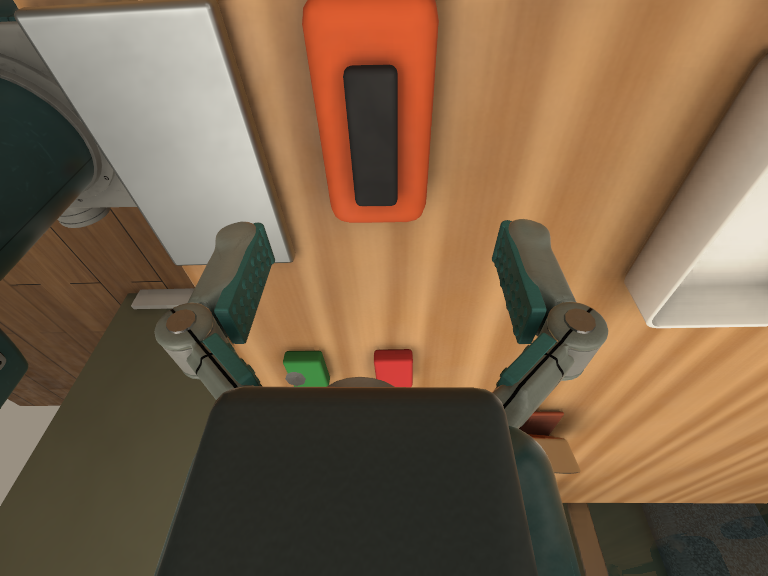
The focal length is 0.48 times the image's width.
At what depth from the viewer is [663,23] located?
154 millimetres

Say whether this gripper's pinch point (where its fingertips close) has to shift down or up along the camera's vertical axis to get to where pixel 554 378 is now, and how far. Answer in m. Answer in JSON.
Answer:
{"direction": "down", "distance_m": 0.035}

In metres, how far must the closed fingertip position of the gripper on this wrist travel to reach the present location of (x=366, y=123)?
0.058

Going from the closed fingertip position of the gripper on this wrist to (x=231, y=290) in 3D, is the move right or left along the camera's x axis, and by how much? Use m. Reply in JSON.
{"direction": "left", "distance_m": 0.038}

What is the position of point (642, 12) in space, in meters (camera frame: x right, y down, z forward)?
(0.102, -0.109, 0.151)

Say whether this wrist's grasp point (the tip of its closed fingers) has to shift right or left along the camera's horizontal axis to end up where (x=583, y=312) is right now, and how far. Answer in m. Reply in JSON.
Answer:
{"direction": "right", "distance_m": 0.046}

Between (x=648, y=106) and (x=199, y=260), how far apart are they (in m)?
0.260

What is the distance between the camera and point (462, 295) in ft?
0.926

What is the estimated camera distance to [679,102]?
0.177 m

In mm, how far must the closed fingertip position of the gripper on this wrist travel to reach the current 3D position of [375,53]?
72

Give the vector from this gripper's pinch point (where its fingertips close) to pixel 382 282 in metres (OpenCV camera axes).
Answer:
(0.000, 0.011, 0.154)

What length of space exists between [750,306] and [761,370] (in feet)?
0.566

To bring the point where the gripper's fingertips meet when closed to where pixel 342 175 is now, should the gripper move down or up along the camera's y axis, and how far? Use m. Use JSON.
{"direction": "up", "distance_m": 0.037}

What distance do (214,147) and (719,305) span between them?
1.041ft

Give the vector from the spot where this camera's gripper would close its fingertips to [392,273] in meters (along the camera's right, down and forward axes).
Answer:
(0.007, 0.005, 0.147)

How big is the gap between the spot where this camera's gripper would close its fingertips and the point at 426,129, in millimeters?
71

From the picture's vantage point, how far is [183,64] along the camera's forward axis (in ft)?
0.524

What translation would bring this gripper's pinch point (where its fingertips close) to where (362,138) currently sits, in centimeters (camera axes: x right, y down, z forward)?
(-0.8, -4.5, 3.5)

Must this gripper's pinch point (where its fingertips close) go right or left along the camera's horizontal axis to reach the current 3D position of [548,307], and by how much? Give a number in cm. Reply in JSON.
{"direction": "right", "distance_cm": 4.1}

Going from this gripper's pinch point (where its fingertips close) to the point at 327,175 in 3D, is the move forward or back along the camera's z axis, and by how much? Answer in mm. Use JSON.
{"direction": "forward", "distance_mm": 62}
